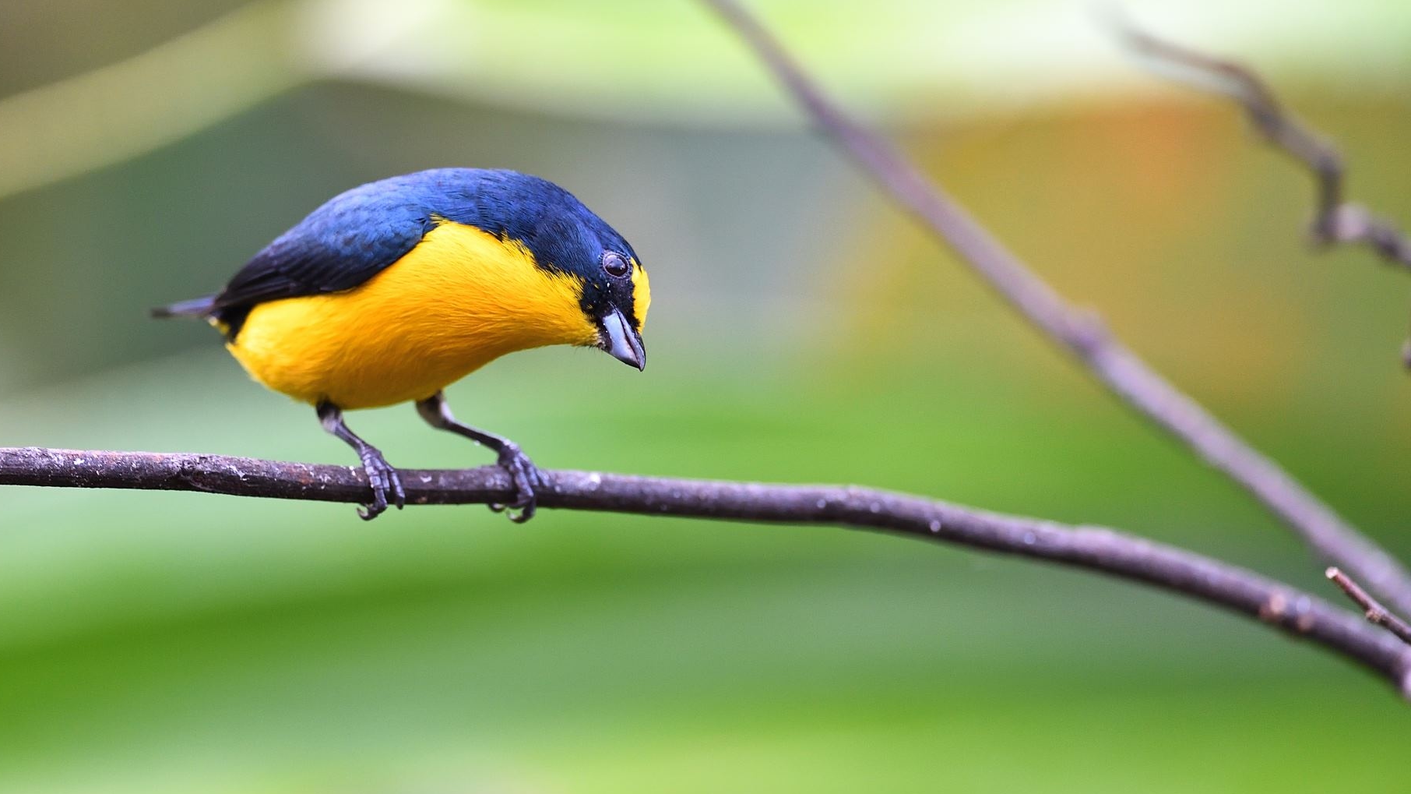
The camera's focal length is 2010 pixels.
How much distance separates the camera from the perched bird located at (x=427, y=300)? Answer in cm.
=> 36.6
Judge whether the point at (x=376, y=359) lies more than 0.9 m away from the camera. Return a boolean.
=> False
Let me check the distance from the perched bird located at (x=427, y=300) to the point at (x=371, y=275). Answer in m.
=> 0.018
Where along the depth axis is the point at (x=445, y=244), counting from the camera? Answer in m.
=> 0.366
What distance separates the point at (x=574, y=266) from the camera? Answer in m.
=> 0.345
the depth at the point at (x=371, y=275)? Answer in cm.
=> 37.8
